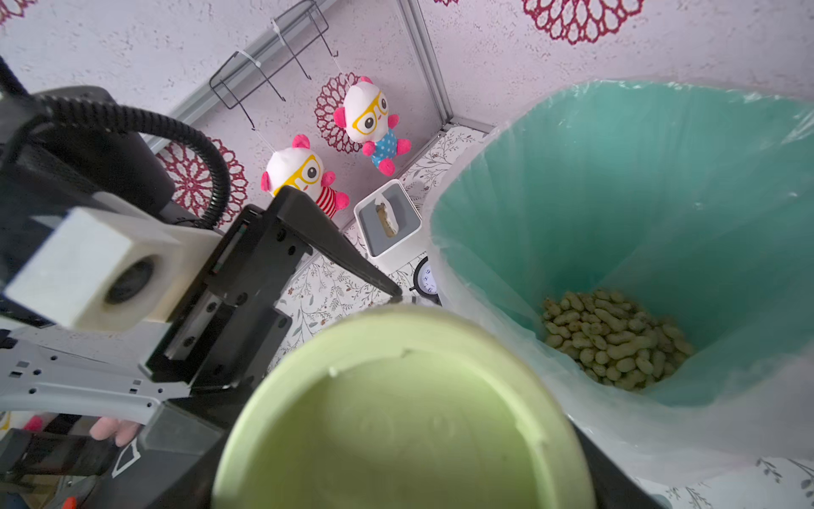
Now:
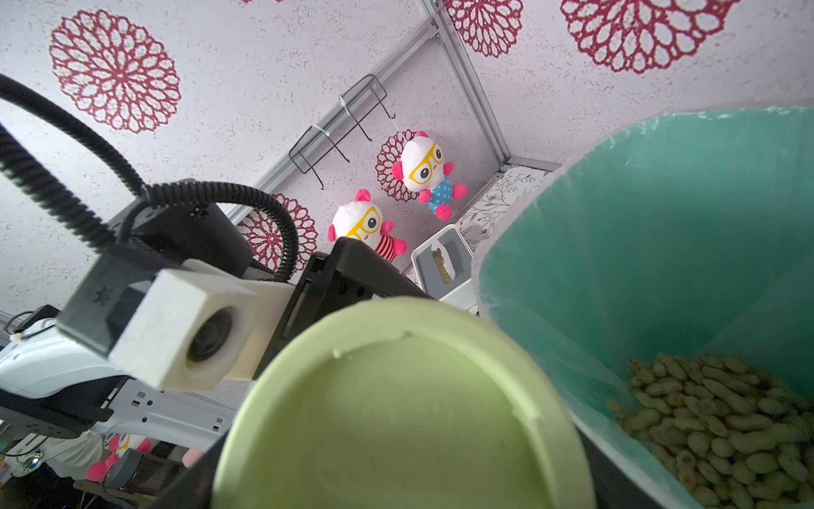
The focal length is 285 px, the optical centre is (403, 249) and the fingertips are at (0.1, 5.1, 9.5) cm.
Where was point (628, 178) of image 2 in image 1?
[559, 138]
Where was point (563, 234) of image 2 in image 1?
[503, 186]
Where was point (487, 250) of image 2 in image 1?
[438, 197]
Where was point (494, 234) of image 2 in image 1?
[443, 184]
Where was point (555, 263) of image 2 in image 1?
[494, 212]
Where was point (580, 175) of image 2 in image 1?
[522, 130]
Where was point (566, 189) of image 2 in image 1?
[509, 143]
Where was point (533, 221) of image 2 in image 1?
[479, 171]
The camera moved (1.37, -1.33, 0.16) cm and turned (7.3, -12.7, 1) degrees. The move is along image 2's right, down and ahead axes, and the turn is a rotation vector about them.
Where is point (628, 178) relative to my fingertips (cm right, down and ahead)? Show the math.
Same point in image 1: (559, 138)
Lens distortion: small, but non-square pixels can throw off triangulation
Depth: about 24.4 cm
Right of the camera: about 19.3 cm
Down from the camera: about -5.6 cm
Offset = (right, down, depth) - fingertips = (19.3, -5.6, 24.4) - (0.1, 5.1, 9.5) = (19.2, -10.7, 14.9) cm
Is that point where the fingertips would close? no
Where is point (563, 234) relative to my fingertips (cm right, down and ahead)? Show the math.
Same point in image 1: (503, 186)
Lens distortion: small, but non-square pixels can throw off triangulation
Depth: about 25.8 cm
Right of the camera: about 14.5 cm
Down from the camera: about -1.2 cm
Offset = (right, down, depth) - fingertips = (14.5, -1.2, 25.8) - (0.1, 5.1, 9.5) = (14.4, -6.3, 16.3) cm
Is that point where the fingertips would close? no
